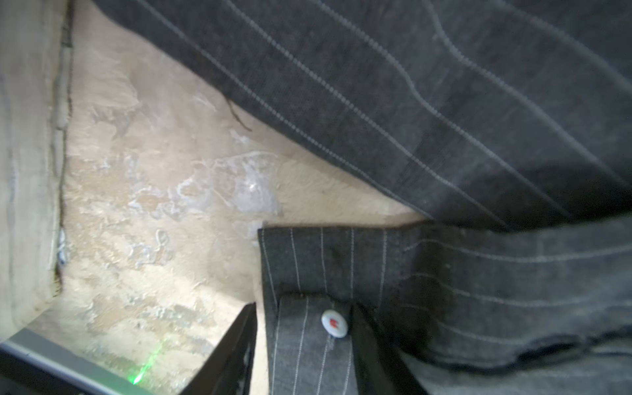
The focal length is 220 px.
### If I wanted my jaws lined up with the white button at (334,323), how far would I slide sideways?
The arm's lateral step to align the jaws with the white button at (334,323) is 1.2 cm right.

